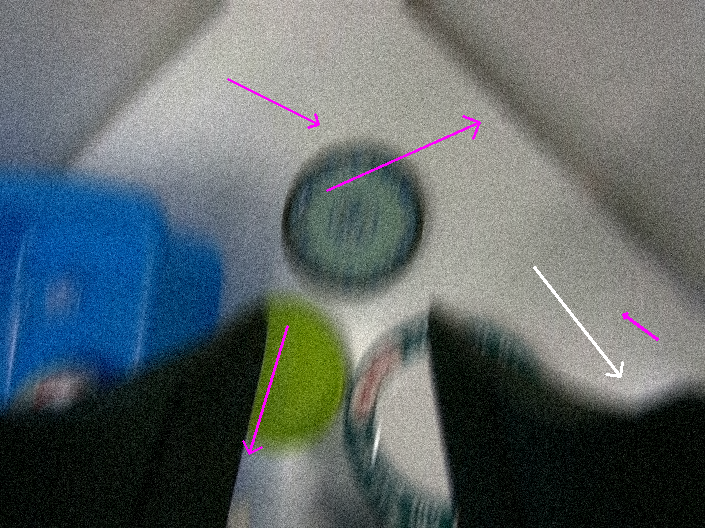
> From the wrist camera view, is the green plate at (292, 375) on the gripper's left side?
yep
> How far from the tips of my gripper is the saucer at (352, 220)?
about 30.8 centimeters
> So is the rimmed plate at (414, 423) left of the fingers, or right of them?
right
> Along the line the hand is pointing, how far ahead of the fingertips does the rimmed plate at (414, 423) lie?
about 6.8 centimeters
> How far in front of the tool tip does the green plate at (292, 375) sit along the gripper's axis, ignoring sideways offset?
about 11.9 centimeters
